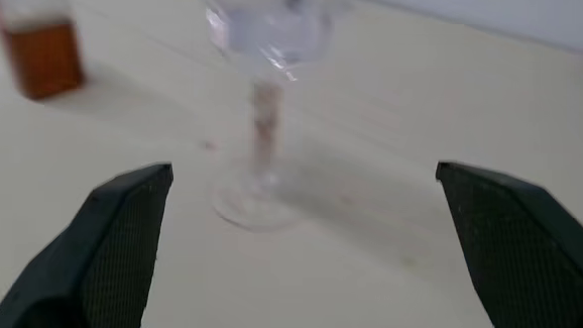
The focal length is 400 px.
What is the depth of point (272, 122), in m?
0.218
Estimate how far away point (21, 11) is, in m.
0.299
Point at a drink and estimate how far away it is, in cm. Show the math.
Location: (42, 51)
Endpoints: (37, 27), (51, 95)
Apparent span = sqrt((51 - 37)^2 + (95 - 27)^2) = 69 px
Real span ≈ 6.0 cm
Depth = focal length * real span / apparent span = 400 * 6.0 / 69 = 34.8 cm
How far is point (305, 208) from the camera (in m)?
0.240
